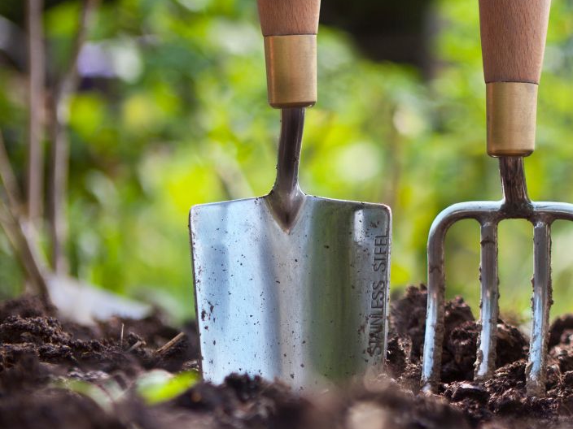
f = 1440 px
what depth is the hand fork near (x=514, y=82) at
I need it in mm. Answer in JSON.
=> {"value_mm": 545}
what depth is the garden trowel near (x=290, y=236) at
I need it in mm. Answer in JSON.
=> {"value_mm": 572}
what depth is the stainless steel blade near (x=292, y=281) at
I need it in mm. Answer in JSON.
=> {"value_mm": 566}
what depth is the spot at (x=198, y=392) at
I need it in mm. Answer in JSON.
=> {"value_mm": 460}
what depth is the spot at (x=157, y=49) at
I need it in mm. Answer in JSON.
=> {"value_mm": 1186}
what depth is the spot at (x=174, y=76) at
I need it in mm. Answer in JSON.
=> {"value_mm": 1172}
